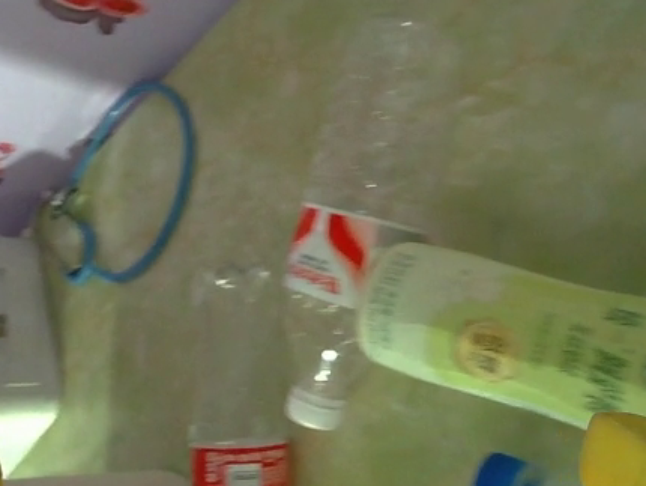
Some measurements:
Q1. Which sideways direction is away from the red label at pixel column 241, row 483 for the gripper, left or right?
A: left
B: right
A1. B

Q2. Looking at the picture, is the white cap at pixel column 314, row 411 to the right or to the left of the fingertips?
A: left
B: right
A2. B

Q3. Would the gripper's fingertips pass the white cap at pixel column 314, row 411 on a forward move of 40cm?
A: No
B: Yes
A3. B

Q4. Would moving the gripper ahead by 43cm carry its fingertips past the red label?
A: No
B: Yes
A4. B

